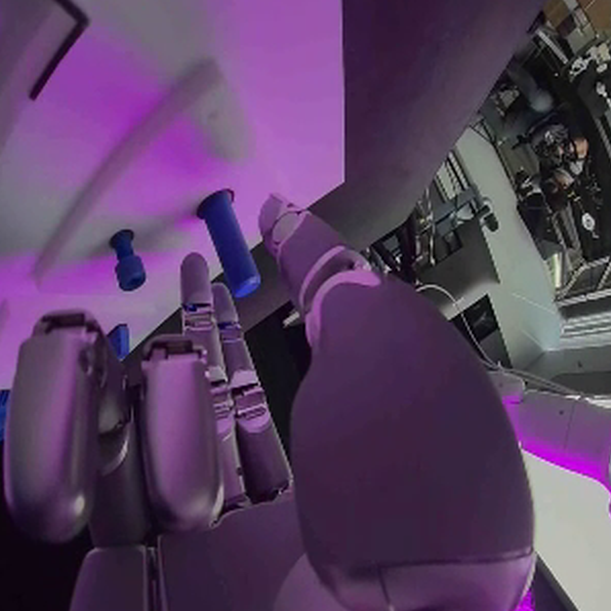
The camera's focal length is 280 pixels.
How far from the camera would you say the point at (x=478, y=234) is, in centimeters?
Estimated at 135.9 centimeters.
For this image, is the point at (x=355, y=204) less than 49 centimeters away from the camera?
yes
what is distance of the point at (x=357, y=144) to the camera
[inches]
The point at (x=357, y=144) sits about 8.0 inches away.
